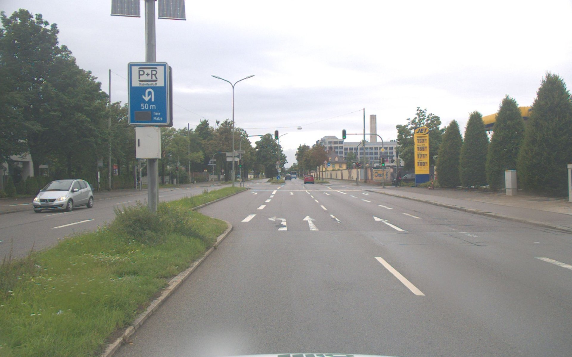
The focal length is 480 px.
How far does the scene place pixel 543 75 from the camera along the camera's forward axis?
2616 centimetres

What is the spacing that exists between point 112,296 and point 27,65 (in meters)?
40.4

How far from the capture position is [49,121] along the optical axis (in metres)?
35.7

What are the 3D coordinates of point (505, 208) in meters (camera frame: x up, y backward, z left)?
(-1.34, -20.20, -9.01)

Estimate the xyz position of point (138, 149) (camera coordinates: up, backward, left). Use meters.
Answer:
(2.97, -58.11, 18.44)

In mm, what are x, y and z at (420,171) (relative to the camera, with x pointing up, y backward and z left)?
(425, -49629, -13397)

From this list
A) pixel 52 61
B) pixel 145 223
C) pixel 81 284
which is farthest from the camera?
pixel 52 61

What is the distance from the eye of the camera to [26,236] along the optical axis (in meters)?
14.0

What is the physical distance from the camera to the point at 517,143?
1174 inches

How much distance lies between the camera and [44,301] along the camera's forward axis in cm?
479

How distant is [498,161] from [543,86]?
5.66 m

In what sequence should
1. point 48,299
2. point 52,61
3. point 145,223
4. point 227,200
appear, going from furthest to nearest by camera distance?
point 52,61
point 227,200
point 145,223
point 48,299

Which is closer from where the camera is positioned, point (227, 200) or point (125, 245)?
point (125, 245)

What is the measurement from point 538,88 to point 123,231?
80.6 feet

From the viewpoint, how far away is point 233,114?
46305mm

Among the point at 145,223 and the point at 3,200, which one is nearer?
the point at 145,223

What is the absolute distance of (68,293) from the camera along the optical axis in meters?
5.13

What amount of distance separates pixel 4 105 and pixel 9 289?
31.7 meters

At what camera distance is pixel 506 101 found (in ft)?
101

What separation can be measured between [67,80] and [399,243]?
115ft

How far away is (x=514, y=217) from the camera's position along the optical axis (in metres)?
17.2

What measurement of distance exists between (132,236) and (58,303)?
431 cm

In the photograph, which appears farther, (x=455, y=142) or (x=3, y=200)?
(x=455, y=142)
